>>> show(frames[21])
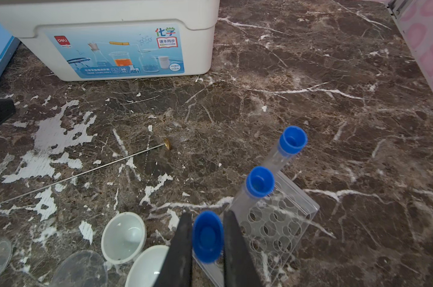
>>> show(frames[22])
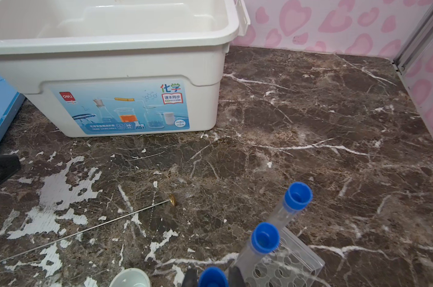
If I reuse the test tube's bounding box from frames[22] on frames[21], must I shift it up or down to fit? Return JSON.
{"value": "up"}
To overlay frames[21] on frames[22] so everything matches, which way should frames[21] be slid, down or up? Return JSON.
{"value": "down"}
